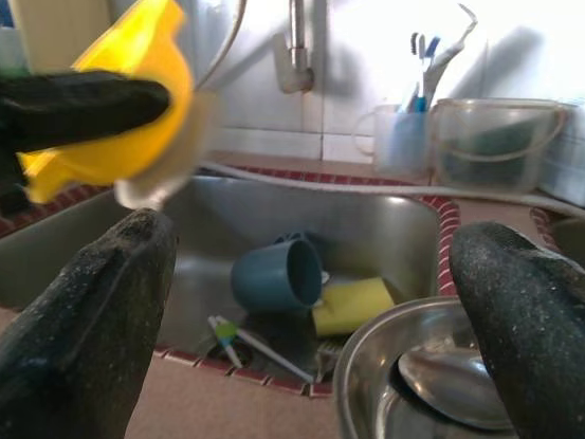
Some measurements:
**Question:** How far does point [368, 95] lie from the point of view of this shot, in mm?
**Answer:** 548

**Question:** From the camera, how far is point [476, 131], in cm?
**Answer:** 41.5

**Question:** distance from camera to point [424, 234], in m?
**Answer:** 0.454

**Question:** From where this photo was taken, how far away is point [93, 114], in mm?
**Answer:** 194

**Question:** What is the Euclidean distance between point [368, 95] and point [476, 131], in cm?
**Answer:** 17.3

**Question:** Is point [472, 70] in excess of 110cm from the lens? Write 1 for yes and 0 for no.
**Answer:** 0

